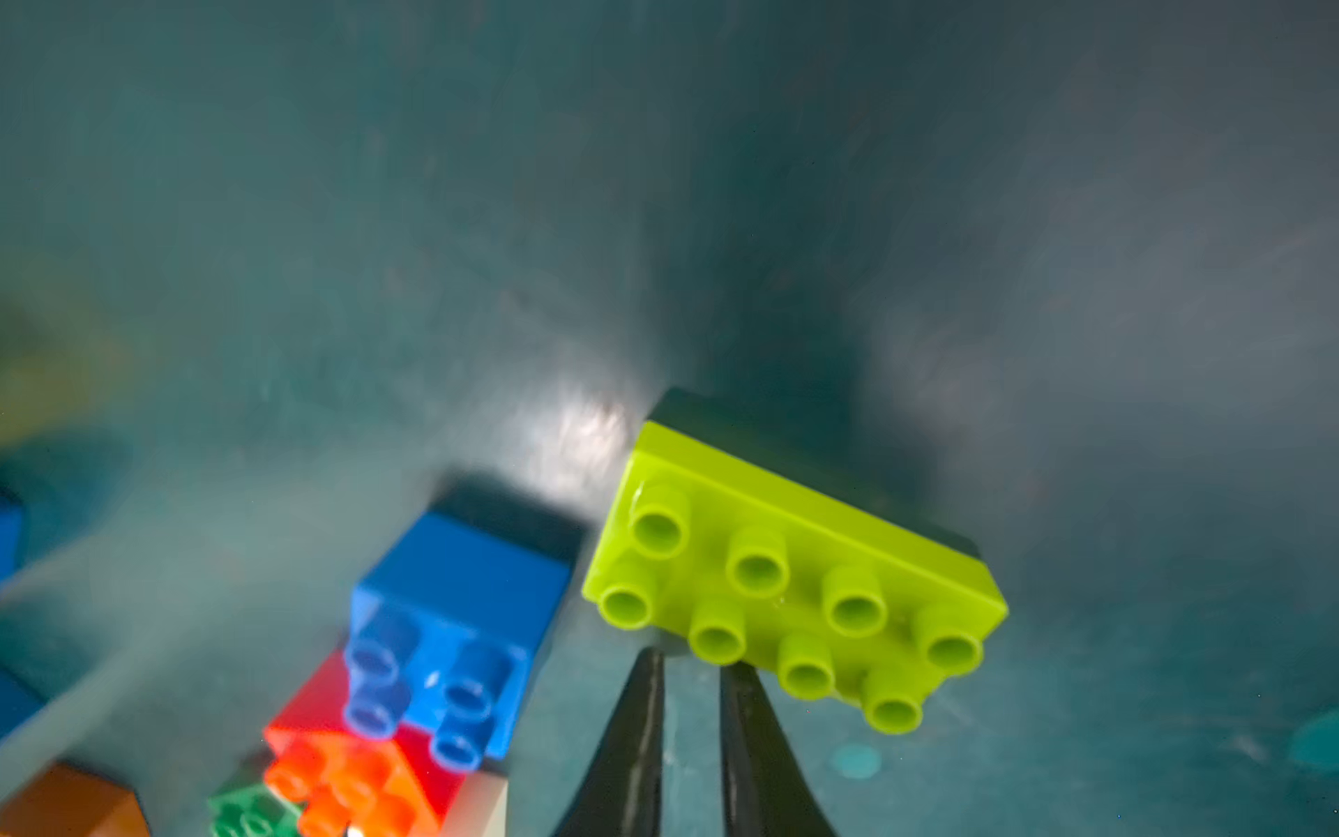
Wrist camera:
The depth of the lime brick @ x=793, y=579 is 7.2 cm.
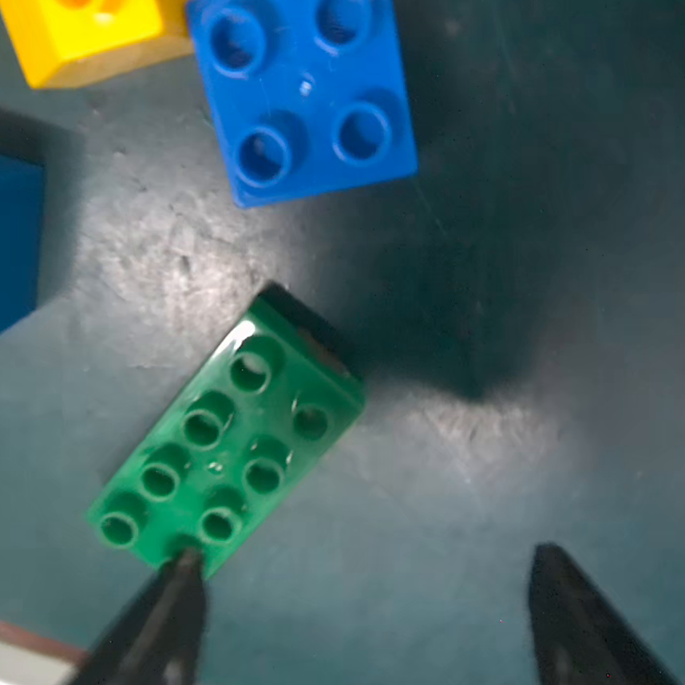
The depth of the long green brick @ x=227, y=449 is 11.4 cm.
